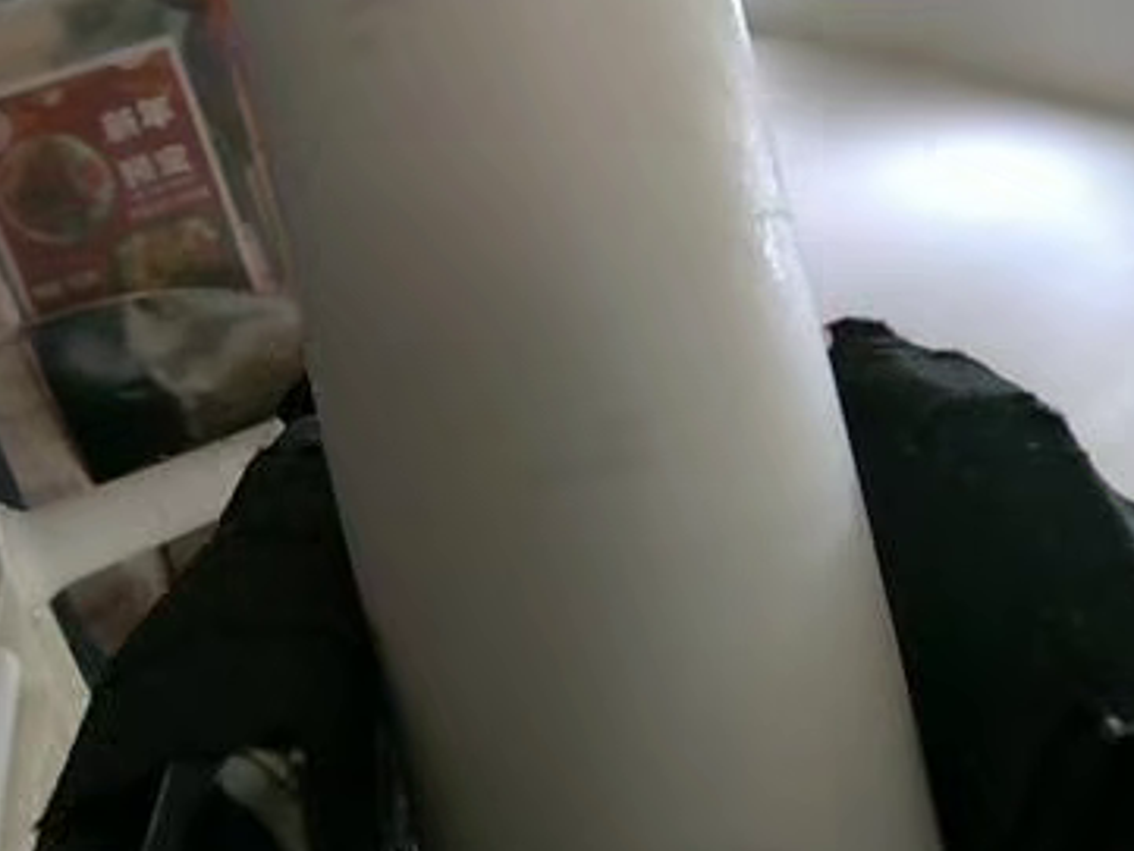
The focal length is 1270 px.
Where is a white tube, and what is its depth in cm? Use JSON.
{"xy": [617, 560], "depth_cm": 6.2}
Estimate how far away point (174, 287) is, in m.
1.060
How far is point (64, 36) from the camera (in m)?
1.014
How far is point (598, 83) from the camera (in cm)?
6.3
